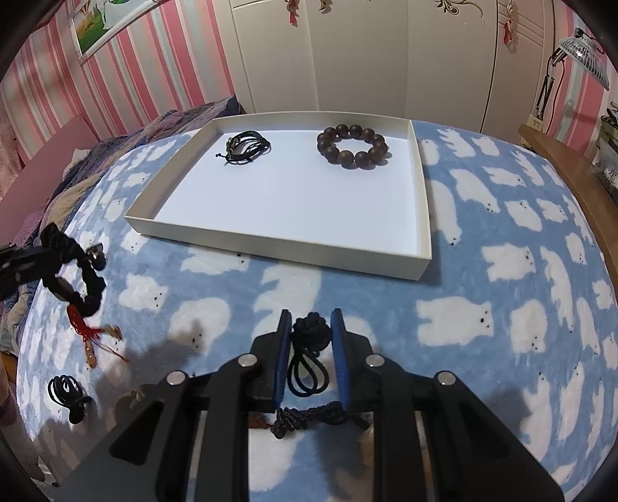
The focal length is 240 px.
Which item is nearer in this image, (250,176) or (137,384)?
(137,384)

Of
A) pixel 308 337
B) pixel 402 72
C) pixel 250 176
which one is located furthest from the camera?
pixel 402 72

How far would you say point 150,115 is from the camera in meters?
1.524

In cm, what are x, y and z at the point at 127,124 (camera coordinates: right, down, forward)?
(-179.8, -127.6, 157.1)

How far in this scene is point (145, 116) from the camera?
5.005 ft

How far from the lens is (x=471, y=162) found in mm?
261

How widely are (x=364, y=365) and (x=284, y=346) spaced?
0.109 feet

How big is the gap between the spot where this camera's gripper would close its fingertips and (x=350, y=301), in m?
0.059

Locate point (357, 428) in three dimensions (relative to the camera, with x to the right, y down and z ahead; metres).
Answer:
(0.032, 0.117, 0.125)

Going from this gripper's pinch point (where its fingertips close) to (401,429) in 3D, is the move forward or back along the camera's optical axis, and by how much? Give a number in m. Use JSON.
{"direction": "back", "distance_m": 0.082}

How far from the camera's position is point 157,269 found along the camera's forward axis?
0.218 m

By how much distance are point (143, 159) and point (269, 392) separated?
20.01 inches

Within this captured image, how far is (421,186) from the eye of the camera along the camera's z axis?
0.668ft

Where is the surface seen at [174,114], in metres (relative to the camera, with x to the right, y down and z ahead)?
(-0.824, -0.851, 1.096)

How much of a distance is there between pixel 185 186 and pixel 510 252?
0.405 m

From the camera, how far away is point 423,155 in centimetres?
27.7

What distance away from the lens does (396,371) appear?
73 mm

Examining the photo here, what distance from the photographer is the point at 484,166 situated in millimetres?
255

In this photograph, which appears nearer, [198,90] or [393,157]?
[393,157]

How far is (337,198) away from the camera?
0.795 feet

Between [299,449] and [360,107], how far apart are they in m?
1.148

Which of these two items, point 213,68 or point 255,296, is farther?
point 213,68

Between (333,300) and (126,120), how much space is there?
2.618m

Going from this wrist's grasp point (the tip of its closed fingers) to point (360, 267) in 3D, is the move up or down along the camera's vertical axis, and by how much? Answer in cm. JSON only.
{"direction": "up", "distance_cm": 2.6}

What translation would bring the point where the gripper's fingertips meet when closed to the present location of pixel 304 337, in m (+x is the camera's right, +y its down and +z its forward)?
(-0.003, 0.007, -0.011)

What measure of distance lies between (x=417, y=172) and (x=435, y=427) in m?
0.241

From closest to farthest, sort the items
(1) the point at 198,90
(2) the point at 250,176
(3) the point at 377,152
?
(3) the point at 377,152, (2) the point at 250,176, (1) the point at 198,90
